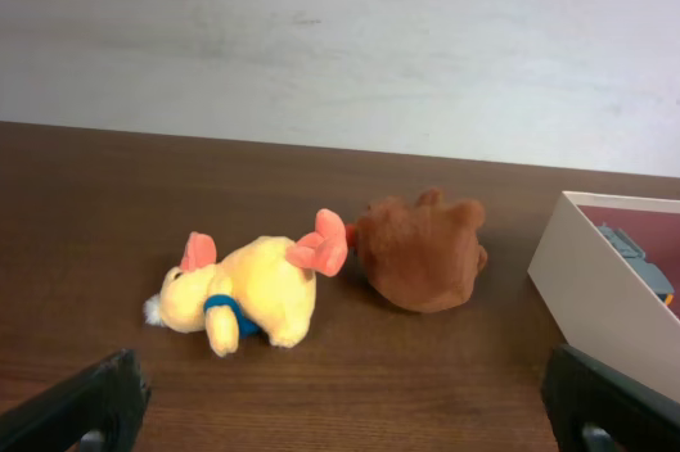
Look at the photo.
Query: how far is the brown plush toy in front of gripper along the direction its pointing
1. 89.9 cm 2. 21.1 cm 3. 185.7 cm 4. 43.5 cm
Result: 2.
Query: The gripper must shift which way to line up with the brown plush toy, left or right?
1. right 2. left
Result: 1.
